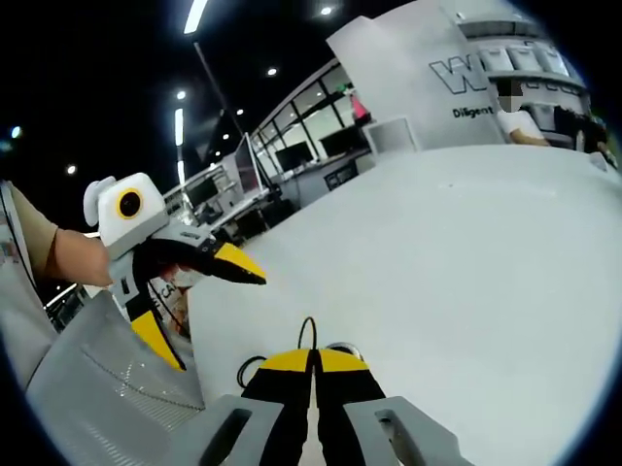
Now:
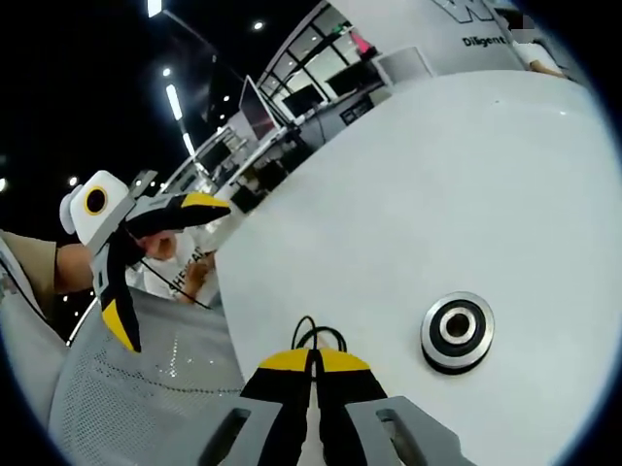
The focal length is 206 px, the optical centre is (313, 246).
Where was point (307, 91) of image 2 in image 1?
[300, 148]
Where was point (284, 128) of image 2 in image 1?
[266, 189]
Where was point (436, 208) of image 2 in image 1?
[356, 286]
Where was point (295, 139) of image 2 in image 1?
[276, 200]
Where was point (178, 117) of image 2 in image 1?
[178, 143]
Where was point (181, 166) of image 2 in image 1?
[169, 192]
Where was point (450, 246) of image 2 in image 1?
[355, 314]
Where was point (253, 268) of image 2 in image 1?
[218, 309]
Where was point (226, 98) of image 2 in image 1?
[226, 136]
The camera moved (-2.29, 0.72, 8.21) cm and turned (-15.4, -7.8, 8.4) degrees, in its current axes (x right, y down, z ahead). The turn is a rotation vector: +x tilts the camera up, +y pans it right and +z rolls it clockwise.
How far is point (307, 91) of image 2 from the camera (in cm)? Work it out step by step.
Match in image 1: (300, 148)
Lens distortion: too large to triangulate
Depth ≈ 204.7 cm
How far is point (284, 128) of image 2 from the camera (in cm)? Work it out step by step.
Match in image 1: (266, 189)
Lens distortion: too large to triangulate
Depth ≈ 57.9 cm
